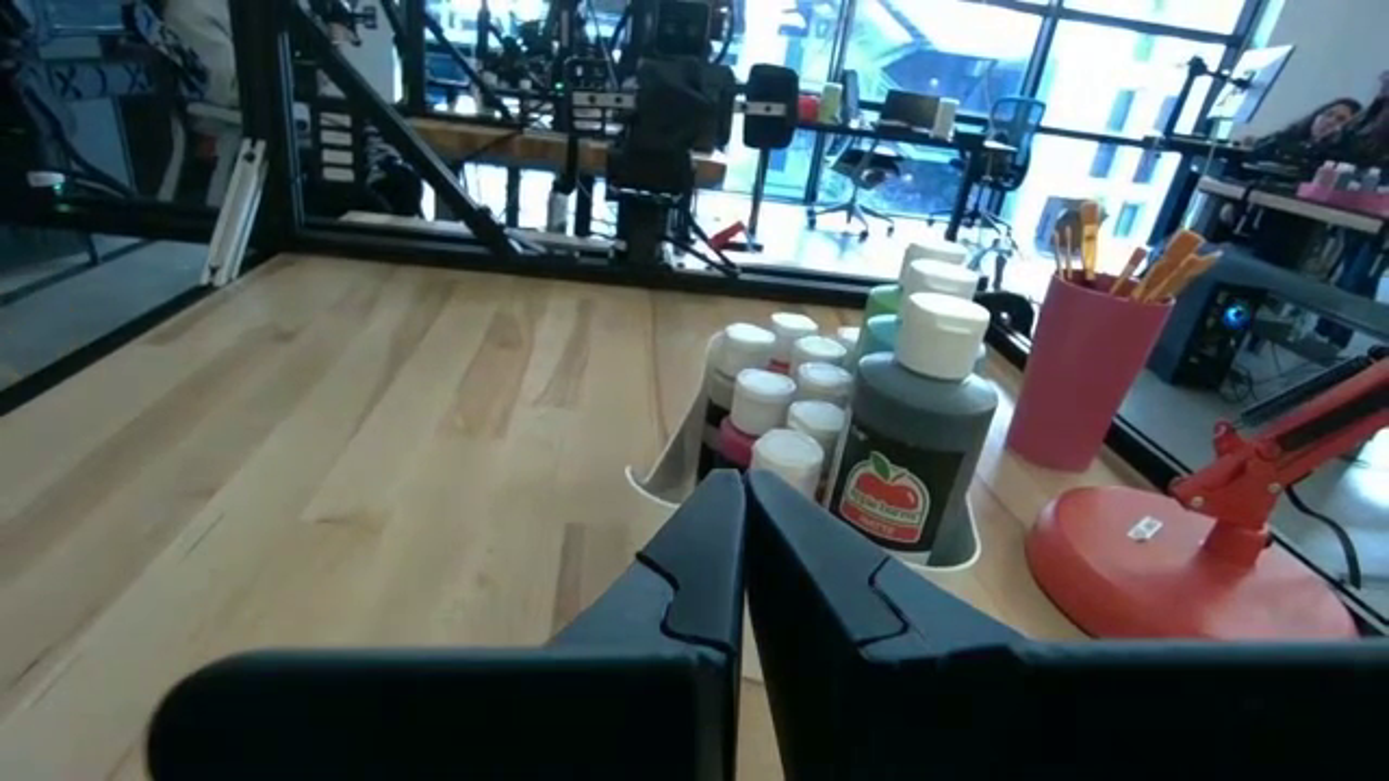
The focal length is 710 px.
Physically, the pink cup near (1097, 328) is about 13cm in length.
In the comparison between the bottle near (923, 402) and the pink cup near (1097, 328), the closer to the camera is the bottle.
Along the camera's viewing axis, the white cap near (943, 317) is 23cm out.
